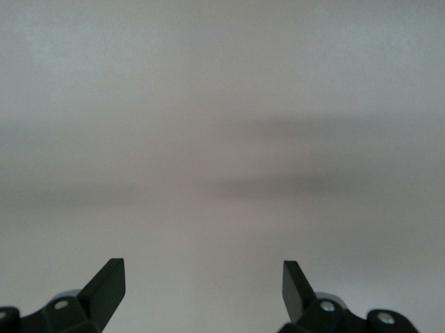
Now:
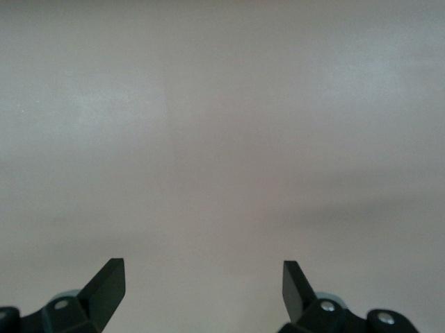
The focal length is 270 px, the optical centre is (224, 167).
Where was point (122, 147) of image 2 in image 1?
[118, 142]
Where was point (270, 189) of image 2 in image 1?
[311, 214]
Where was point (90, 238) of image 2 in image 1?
[67, 256]
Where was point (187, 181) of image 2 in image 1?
[206, 196]
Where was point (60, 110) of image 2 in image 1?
[20, 77]
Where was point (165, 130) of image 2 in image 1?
[183, 125]
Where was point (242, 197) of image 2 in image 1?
[275, 221]
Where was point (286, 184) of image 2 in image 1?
[332, 209]
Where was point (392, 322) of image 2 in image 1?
on the gripper
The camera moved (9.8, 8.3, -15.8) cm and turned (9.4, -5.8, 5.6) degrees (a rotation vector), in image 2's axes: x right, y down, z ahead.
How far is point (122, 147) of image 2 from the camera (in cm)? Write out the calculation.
In image 1: (118, 142)
Lens distortion: small
Corrected for the turn = (118, 142) rotated by (-9.4, 5.8, -5.6) degrees = (149, 195)
Parallax in y = 195 − 147 = 48 px
Pixels from centre = 195 − 167 = 28 px
Depth = (focal length × move down − pixels from centre × move ahead) / parallax = (270 × 8.3 − 28 × (-15.8)) / 48 = (2241 − (-442.4)) / 48 = 2683.4 / 48 = 55.9 cm
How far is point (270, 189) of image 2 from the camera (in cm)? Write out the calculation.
In image 1: (311, 214)
Lens distortion: small
Corrected for the turn = (311, 214) rotated by (-9.4, 5.8, -5.6) degrees = (354, 253)
Parallax in x = 354 − 270 = 84 px
Pixels from centre = 354 − 224 = 130 px
Depth = (focal length × move right − pixels from centre × move ahead) / parallax = (270 × 9.8 − 130 × (-15.8)) / 84 = (2646 − (-2054)) / 84 = 4700 / 84 = 56.0 cm
